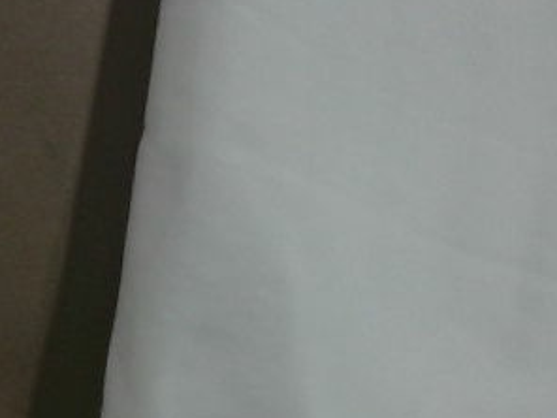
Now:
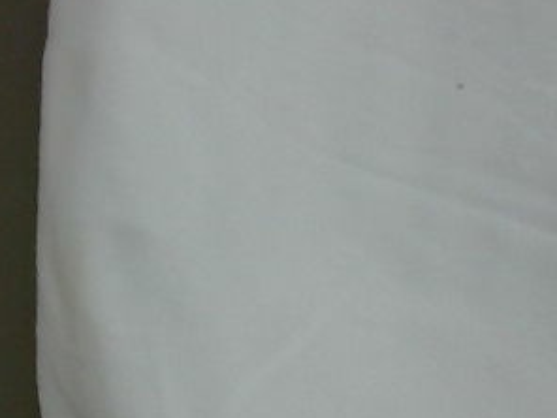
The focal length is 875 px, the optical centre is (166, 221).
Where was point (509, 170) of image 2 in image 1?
out of view
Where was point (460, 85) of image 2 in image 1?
out of view
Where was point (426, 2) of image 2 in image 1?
[527, 83]
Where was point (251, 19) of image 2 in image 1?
[354, 109]
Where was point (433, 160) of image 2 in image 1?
[537, 243]
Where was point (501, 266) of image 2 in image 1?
out of view
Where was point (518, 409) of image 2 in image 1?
out of view
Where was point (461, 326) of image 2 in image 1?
out of view
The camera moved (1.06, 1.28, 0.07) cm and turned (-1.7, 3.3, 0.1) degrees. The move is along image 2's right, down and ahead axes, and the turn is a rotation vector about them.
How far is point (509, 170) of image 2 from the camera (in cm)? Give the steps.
Same point in image 1: out of view, so can't triangulate
Depth by eye ≈ 21.3 cm
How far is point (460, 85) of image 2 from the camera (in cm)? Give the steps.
Same point in image 1: out of view, so can't triangulate
Depth by eye ≈ 20.5 cm
